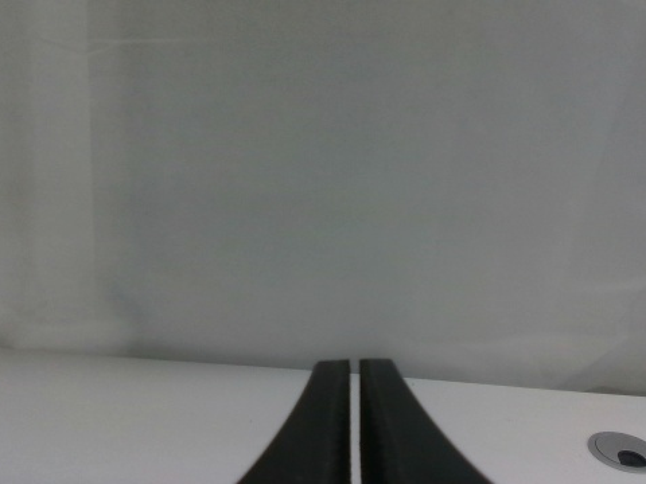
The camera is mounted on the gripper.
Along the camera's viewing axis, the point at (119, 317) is 25 inches out.
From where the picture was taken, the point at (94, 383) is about 23 inches away.
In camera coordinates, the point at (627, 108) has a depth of 21 inches.
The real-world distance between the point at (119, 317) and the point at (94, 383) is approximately 3 inches.
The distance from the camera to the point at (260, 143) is 22 inches.
